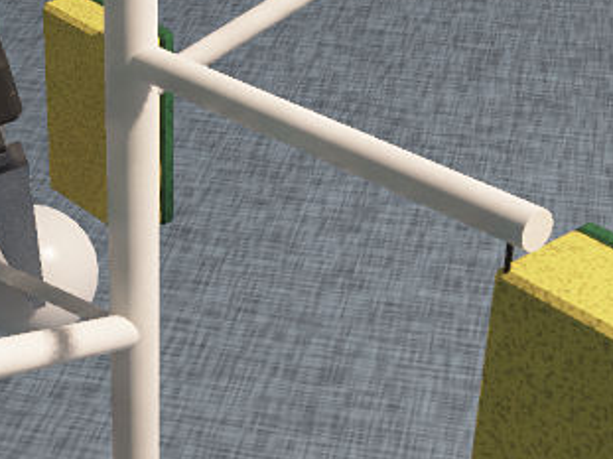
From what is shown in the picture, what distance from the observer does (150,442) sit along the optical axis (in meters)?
0.64

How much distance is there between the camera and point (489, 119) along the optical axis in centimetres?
124.8

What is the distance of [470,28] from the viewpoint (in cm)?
137.9

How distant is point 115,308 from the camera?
607 mm

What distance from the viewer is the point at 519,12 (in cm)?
140.8

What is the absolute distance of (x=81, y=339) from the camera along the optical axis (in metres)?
0.58

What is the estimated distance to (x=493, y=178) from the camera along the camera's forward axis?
1.18 meters

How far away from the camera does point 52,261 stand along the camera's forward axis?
0.82 m
